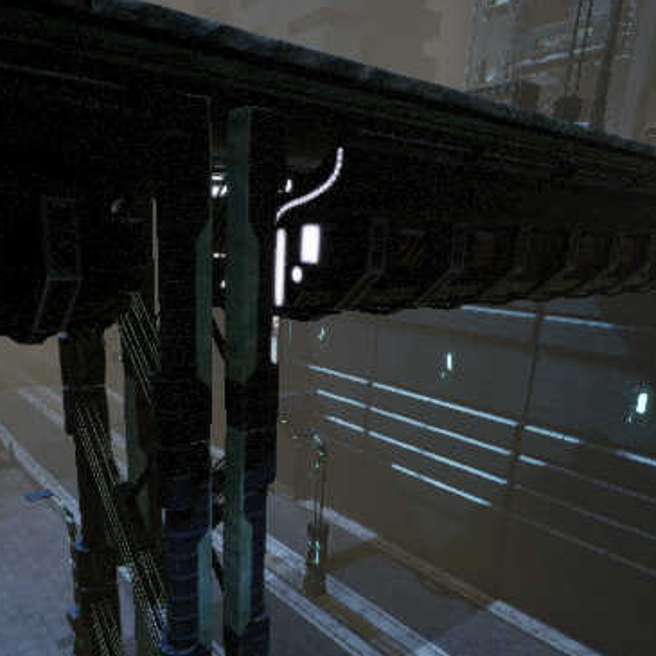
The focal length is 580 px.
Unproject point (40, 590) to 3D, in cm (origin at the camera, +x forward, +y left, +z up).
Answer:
(1631, 916, -835)

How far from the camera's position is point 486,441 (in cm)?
1852

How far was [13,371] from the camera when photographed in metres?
44.4

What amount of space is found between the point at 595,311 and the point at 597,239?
712cm

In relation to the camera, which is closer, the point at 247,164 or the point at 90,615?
the point at 247,164

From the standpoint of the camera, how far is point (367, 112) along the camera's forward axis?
588 cm

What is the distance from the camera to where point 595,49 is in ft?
90.7

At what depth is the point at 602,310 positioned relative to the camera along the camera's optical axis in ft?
52.0

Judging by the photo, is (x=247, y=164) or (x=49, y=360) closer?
(x=247, y=164)

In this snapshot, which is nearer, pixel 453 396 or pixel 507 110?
pixel 507 110

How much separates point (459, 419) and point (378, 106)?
1472cm

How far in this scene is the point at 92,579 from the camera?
24.2 feet

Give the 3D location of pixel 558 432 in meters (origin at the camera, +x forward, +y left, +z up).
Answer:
(16.89, -6.44, -3.11)

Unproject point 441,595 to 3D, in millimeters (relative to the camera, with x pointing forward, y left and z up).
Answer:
(18075, -3671, -8797)

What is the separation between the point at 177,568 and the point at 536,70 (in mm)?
30176

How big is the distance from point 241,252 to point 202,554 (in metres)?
3.07

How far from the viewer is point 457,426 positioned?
19.0 metres

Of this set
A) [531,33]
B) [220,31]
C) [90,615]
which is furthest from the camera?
[531,33]

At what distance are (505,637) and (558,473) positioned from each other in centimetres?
504

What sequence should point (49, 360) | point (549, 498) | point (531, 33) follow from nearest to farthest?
point (549, 498), point (531, 33), point (49, 360)

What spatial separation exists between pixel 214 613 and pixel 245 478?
1266cm

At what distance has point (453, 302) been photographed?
850 cm

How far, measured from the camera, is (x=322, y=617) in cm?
1635
